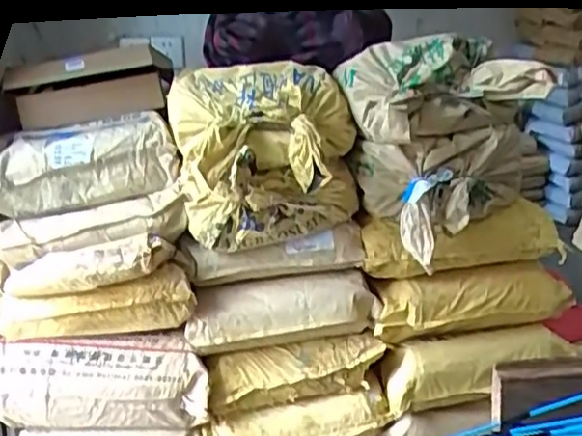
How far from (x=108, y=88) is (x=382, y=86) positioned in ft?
1.875

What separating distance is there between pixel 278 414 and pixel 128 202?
1.789ft

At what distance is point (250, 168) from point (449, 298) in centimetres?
49.4

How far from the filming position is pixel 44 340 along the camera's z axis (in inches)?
52.43

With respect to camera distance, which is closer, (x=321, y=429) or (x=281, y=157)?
(x=281, y=157)

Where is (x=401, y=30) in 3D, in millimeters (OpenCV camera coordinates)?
(235, -401, 1415)

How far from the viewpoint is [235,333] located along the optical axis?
137.5 centimetres

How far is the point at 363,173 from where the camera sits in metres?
1.361

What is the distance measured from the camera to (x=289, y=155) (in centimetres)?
126.7

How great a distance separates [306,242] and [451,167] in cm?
32.9

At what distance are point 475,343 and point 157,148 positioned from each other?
810 mm

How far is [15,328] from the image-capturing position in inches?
52.16

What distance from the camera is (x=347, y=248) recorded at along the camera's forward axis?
1.386m

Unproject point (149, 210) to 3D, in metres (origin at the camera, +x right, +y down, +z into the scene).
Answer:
(-0.283, -0.015, 1.332)

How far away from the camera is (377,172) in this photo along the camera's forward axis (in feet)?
4.451

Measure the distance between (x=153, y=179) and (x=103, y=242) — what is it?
159 millimetres

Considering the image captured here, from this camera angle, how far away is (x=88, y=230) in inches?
52.06

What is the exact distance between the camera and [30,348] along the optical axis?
1.333 metres

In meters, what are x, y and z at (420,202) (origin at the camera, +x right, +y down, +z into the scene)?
(0.260, -0.032, 1.332)
